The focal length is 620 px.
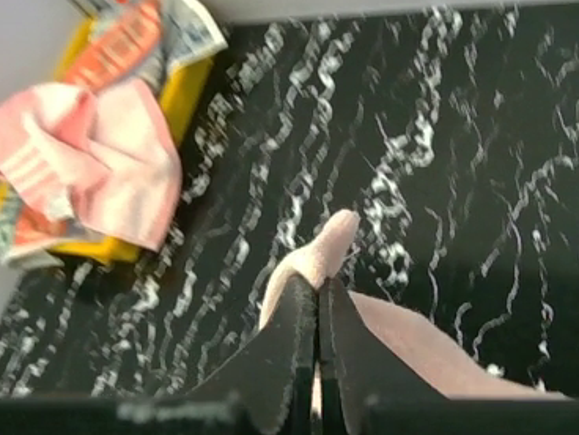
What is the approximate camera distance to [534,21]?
65.5 centimetres

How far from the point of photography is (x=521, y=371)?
50.9 centimetres

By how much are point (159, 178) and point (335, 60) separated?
26.0 centimetres

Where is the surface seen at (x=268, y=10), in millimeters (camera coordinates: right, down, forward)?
(-28, -284, 845)

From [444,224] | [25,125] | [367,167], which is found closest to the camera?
[444,224]

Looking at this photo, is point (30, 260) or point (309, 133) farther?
point (30, 260)

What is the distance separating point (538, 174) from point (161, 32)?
52.3 cm

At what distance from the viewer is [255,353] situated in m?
0.097

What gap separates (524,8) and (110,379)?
0.623 meters

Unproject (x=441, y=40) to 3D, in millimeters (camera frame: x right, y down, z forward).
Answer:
(177, -206, 704)

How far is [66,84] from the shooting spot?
30.79 inches

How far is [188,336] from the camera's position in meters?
0.685

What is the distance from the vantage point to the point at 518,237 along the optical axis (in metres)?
0.560

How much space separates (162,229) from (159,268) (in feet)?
0.155

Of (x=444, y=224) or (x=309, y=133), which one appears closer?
(x=444, y=224)

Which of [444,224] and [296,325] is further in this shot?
[444,224]

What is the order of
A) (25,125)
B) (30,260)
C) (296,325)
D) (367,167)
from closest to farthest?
(296,325)
(367,167)
(25,125)
(30,260)

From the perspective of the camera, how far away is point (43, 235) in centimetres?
75.4

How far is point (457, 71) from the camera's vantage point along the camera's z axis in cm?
67.4

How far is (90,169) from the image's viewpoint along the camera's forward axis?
2.395ft

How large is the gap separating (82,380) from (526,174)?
1.774ft

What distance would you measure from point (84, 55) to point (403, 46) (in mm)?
404

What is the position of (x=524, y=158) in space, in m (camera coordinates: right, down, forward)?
(0.230, -0.058, 0.590)
